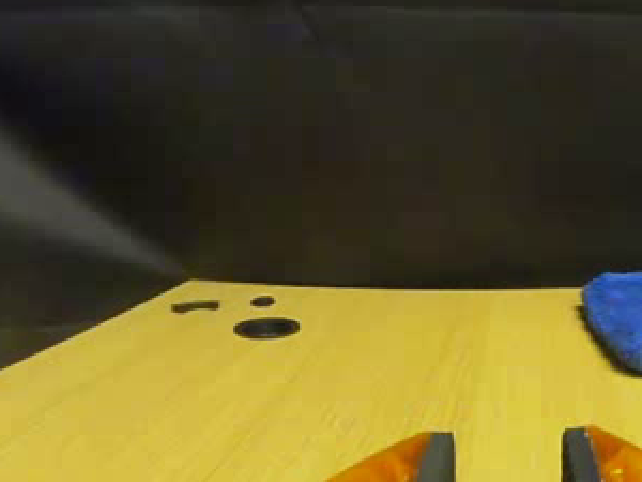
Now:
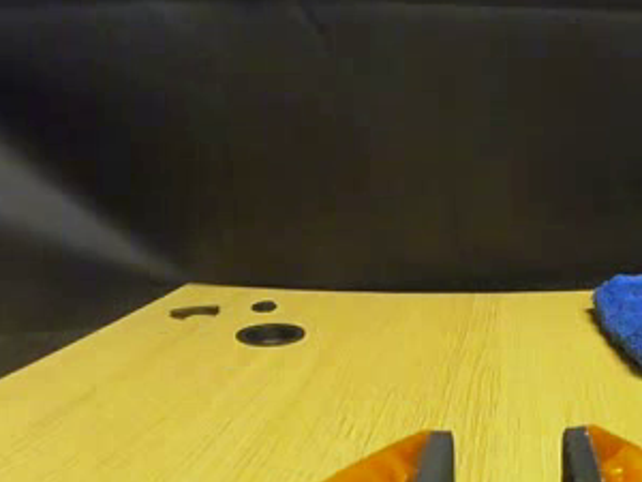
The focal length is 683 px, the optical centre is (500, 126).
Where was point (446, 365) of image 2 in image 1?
[433, 359]
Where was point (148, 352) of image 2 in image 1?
[146, 344]
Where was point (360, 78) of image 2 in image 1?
[354, 80]
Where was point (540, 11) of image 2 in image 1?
[529, 15]
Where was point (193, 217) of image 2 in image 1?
[196, 215]
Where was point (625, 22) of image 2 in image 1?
[613, 24]
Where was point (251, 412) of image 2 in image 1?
[245, 405]
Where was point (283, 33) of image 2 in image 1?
[280, 37]
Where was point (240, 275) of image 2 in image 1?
[241, 272]
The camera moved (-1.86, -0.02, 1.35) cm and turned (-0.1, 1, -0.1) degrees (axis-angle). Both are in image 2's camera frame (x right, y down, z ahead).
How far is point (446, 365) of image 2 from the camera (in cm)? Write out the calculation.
Same point in image 1: (433, 359)
Lens distortion: too large to triangulate
Depth ≈ 44.1 cm
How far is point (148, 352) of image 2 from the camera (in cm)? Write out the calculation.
Same point in image 1: (146, 344)
Lens distortion: too large to triangulate
Depth ≈ 42.3 cm
